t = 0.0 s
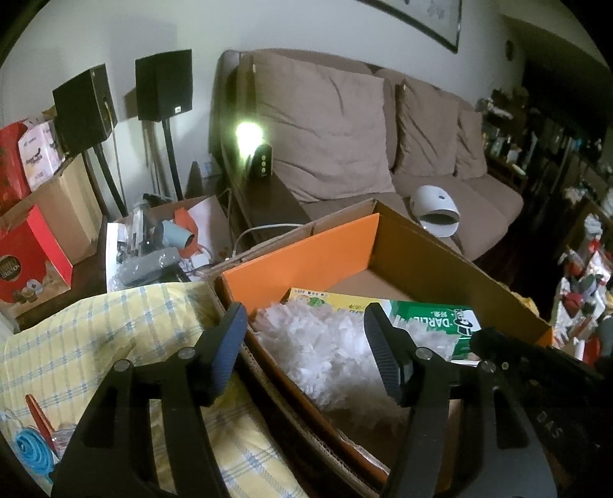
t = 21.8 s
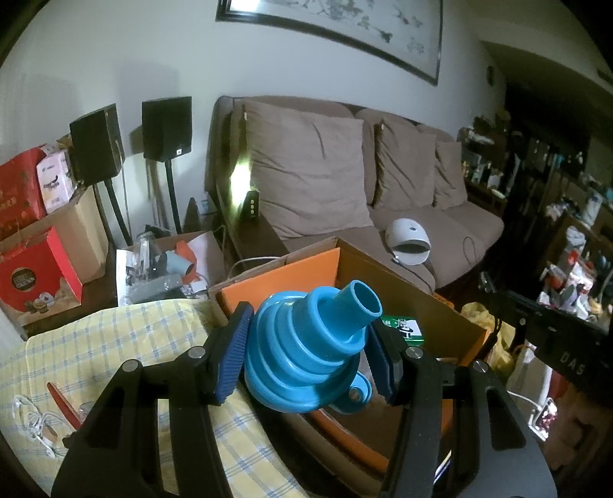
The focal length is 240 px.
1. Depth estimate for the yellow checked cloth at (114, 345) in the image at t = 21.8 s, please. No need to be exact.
Around 24 cm.
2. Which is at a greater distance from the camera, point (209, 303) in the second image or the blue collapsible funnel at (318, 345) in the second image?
Point (209, 303) in the second image.
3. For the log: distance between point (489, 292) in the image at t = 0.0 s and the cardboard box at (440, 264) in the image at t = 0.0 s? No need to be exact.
Around 8 cm.
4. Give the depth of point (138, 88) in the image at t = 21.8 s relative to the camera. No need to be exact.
Around 60 cm.
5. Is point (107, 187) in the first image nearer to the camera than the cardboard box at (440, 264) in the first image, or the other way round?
The cardboard box at (440, 264) in the first image.
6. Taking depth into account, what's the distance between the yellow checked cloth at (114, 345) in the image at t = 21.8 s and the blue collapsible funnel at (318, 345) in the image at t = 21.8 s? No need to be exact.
Around 34 cm.
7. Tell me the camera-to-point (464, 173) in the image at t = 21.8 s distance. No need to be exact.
Around 167 cm.
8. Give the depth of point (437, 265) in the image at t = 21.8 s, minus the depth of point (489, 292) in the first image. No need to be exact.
62 cm.
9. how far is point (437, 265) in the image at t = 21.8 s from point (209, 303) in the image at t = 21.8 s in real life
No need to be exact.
Around 84 cm.
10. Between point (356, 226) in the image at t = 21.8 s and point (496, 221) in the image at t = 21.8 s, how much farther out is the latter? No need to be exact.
Around 37 cm.
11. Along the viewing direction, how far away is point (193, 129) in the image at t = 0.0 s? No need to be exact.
Around 78 cm.
